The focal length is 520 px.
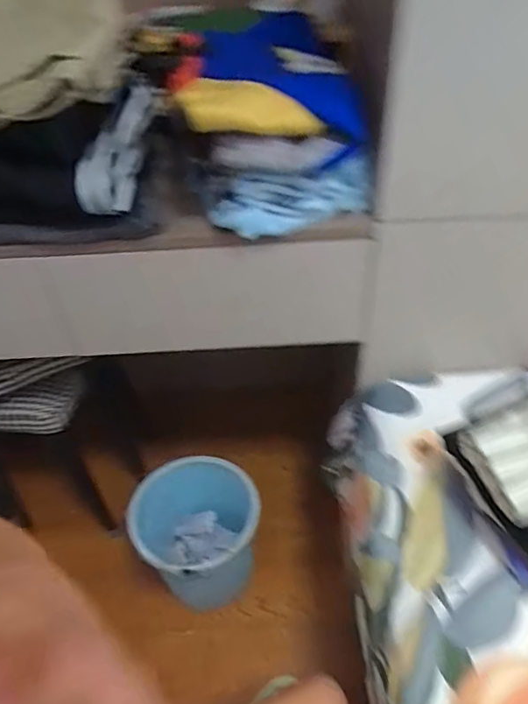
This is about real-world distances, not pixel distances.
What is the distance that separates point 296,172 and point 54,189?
290 mm

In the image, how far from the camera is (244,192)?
65.7cm

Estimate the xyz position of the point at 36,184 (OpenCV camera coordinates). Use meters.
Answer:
(-0.272, -0.197, 0.655)

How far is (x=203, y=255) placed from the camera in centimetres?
73.0

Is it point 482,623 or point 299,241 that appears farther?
point 299,241

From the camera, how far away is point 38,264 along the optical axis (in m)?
0.735

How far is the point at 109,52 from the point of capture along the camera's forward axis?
2.167ft

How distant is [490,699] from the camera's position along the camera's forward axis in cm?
49.6

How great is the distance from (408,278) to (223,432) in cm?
77.4

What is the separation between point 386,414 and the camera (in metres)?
0.784

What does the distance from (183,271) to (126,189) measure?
0.134 m

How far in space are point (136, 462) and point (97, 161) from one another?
949mm

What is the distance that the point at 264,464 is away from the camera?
138.3cm

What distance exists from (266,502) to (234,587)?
0.821 feet

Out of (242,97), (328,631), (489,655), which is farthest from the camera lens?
(328,631)

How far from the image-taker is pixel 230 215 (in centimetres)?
67.2

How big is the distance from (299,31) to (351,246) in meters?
0.380

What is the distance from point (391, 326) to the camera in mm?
836

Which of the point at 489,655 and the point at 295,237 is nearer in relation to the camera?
the point at 489,655

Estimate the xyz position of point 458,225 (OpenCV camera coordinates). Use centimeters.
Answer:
(26.3, -16.8, 71.3)

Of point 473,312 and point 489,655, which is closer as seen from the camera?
point 489,655

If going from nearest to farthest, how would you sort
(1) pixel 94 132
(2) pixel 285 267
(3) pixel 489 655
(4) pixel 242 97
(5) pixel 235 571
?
1. (3) pixel 489 655
2. (4) pixel 242 97
3. (1) pixel 94 132
4. (2) pixel 285 267
5. (5) pixel 235 571

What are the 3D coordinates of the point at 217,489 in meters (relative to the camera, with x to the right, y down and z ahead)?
(-0.094, 0.283, 1.043)
